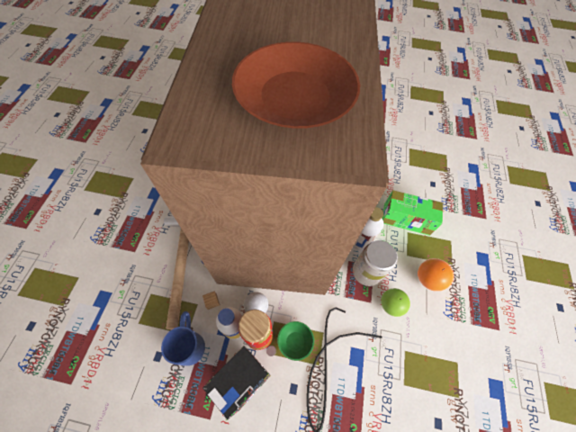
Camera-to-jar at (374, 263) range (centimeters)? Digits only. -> 65.0
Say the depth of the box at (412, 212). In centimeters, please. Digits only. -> 77.2
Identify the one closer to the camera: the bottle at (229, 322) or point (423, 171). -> bottle at (229, 322)
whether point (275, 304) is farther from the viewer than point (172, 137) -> Yes.
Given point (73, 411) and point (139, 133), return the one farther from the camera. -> point (139, 133)
